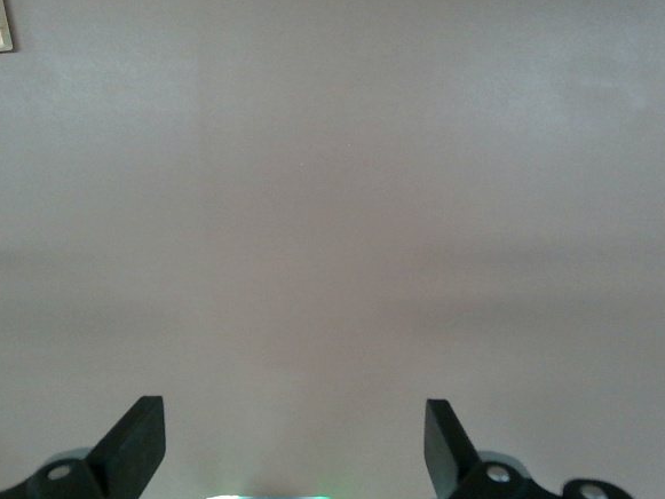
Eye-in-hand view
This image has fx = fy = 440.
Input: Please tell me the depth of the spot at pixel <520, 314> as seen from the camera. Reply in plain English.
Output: The spot at pixel <520, 314> is at a depth of 25.0 inches.
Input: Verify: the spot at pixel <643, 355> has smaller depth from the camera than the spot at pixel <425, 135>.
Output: No.
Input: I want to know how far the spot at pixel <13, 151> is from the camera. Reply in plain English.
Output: The spot at pixel <13, 151> sits 21.9 inches from the camera.
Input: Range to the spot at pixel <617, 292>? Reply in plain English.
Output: The distance from the camera to the spot at pixel <617, 292> comes out to 24.9 inches.
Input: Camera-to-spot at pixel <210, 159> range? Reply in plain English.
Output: The estimated depth of the spot at pixel <210, 159> from the camera is 22.3 inches.
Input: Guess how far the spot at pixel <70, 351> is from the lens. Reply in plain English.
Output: Seen from the camera, the spot at pixel <70, 351> lies at a depth of 24.7 inches.
